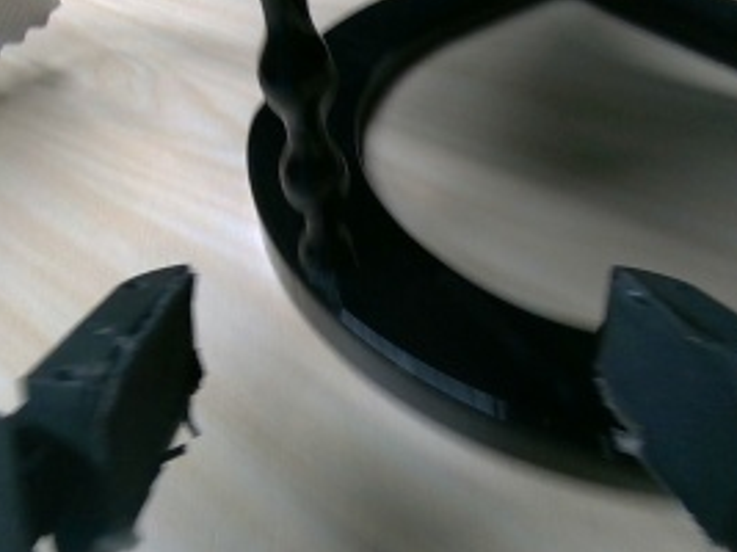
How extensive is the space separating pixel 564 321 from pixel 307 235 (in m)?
0.076

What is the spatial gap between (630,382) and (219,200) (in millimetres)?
163

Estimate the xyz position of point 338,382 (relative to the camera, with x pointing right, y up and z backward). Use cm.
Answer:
(-0.8, -2.9, -16.5)

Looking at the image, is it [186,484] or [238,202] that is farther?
[238,202]

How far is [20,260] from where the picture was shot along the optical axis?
20.3cm

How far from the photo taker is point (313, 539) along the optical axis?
138 millimetres

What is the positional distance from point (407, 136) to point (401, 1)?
89 mm

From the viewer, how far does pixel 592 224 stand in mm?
196

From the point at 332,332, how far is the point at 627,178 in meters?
0.119

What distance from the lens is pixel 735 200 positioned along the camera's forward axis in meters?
0.200

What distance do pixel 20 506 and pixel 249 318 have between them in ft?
0.423

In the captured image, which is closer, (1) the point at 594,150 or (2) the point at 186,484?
(2) the point at 186,484

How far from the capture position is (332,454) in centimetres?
15.1

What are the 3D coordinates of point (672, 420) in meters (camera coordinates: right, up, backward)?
(0.040, -0.019, -0.080)

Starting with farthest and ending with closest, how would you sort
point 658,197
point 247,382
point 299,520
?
point 658,197, point 247,382, point 299,520

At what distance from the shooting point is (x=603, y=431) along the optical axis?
126 millimetres

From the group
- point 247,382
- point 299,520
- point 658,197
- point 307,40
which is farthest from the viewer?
point 658,197

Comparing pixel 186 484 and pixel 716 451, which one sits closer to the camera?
pixel 716 451

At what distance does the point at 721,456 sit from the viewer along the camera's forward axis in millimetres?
71

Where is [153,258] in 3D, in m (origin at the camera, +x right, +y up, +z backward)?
(-0.073, 0.006, -0.200)

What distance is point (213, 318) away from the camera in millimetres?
182

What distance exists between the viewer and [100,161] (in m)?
0.236

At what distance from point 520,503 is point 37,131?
24.2cm
